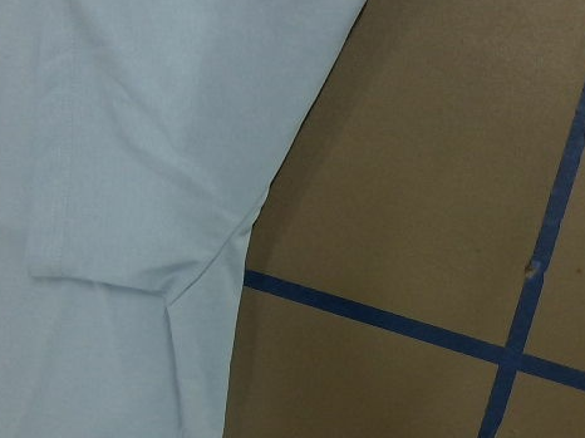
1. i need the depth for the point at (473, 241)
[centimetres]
31.7
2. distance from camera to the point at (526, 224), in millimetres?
314
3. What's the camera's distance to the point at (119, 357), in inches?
13.3
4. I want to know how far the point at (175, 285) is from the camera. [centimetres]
33.4
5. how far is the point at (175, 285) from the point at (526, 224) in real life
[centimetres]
20.0
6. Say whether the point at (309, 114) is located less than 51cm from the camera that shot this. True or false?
True
